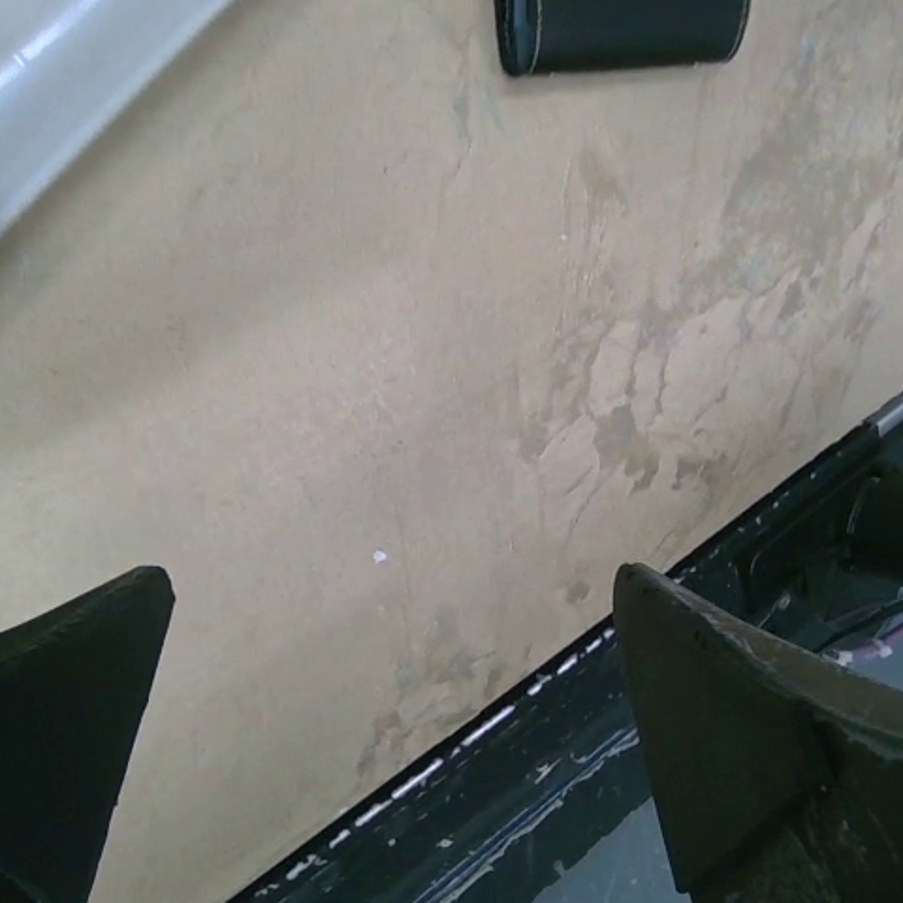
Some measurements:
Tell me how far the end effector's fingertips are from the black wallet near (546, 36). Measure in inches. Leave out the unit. 8
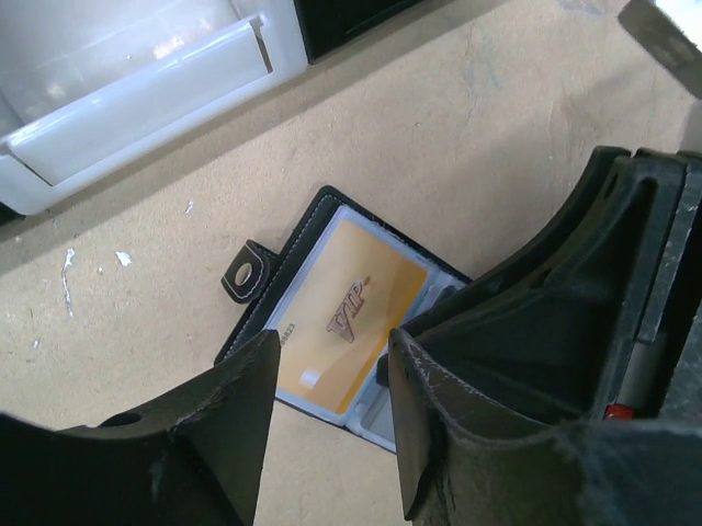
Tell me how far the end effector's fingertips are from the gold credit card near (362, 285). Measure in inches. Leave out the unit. 3
